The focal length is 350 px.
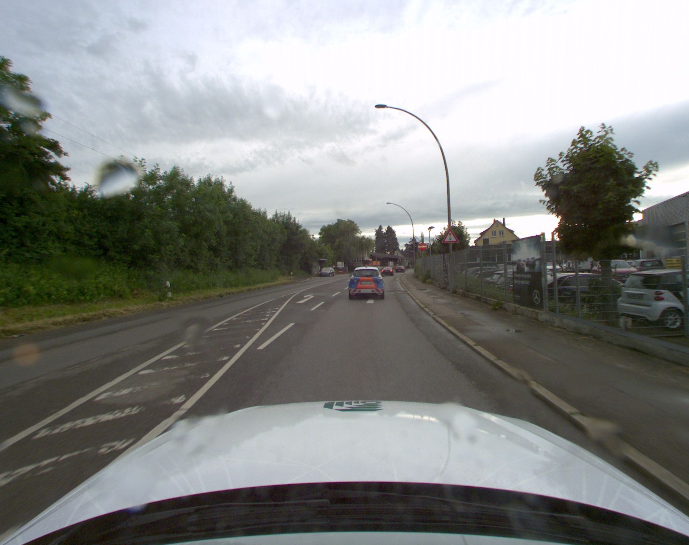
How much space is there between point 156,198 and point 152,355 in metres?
14.7

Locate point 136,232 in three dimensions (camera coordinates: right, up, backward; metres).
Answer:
(-10.00, 1.88, -17.03)

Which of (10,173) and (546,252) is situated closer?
(546,252)

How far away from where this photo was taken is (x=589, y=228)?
9.64 metres

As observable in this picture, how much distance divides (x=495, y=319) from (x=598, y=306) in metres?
2.31

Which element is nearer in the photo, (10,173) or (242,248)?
(10,173)

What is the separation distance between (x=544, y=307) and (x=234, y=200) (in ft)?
96.3

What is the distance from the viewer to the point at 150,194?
720 inches

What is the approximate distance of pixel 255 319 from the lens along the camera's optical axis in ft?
34.2

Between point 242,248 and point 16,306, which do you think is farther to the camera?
point 242,248

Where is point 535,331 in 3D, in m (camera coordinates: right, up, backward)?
(4.03, -1.22, -7.46)

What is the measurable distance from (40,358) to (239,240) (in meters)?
24.1

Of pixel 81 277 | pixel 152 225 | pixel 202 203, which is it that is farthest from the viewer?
pixel 202 203

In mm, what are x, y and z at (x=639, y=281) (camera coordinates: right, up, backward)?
(7004, -209, -8343)

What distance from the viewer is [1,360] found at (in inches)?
246

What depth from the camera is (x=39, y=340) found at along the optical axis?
26.6 feet

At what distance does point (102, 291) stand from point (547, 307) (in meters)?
15.5

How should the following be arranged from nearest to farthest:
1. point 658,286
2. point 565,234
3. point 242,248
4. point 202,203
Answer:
point 658,286
point 565,234
point 202,203
point 242,248

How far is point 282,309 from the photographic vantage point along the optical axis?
1286 centimetres

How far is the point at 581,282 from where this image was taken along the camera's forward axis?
8.42 meters

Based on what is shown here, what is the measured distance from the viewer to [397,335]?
783cm

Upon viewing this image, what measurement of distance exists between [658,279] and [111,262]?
65.8ft

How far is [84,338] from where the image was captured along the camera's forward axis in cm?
830
